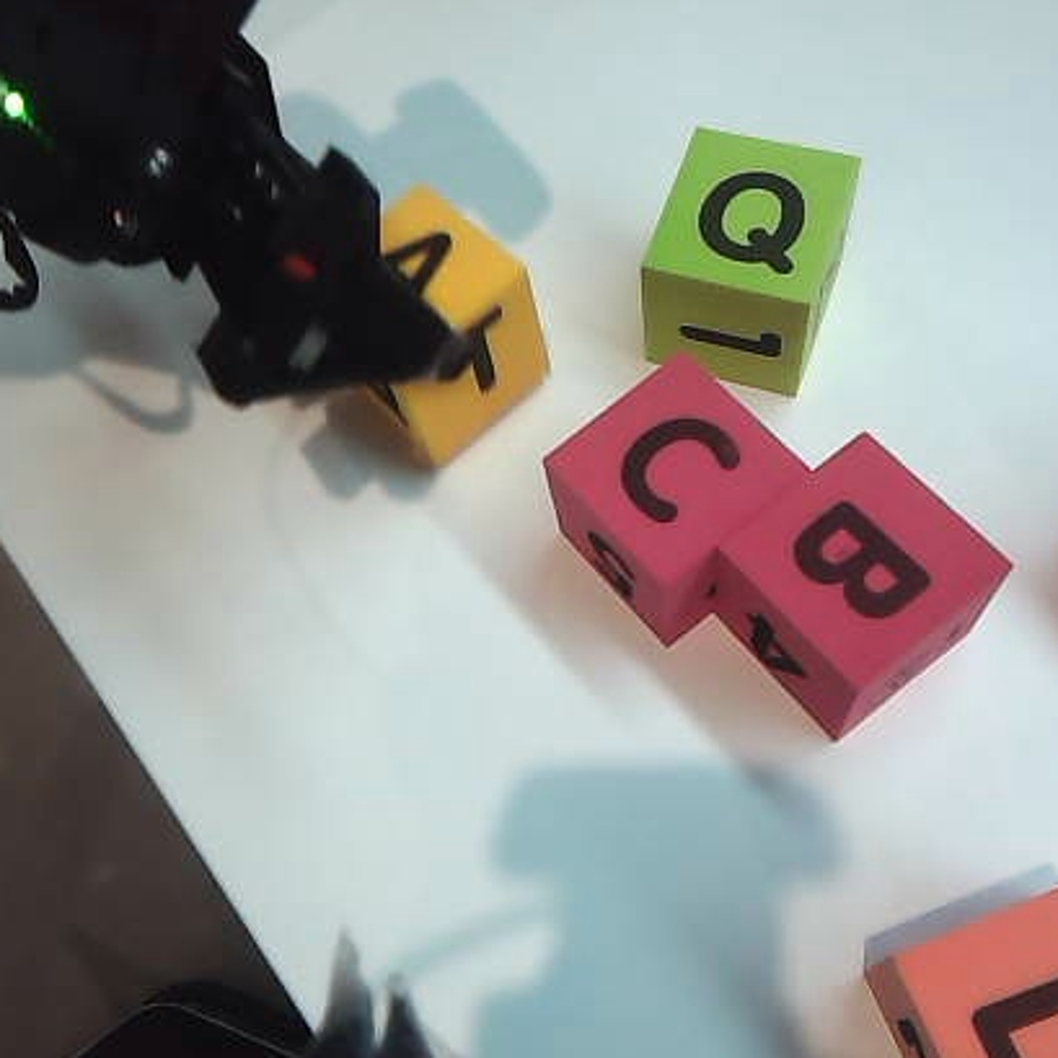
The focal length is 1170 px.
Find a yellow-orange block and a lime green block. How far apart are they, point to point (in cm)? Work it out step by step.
Yellow-orange block: pixel (446, 254), depth ≈ 34.8 cm
Lime green block: pixel (743, 254), depth ≈ 33.6 cm
Difference in the image plane ≈ 8.5 cm
Depth difference = 34.8 - 33.6 = 1.2 cm
Distance = √(difference in the image plane² + depth difference²) = √(8.5² + 1.2²) = 8.6 cm
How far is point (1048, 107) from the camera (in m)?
0.396
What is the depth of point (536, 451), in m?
0.379
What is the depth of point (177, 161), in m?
0.269
